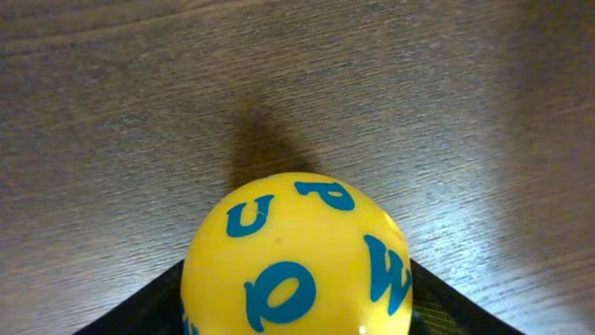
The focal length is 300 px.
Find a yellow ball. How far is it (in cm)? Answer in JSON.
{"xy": [296, 265], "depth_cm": 6.2}
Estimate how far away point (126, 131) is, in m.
0.11
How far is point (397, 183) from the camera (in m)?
0.12
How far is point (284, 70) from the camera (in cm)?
10.7
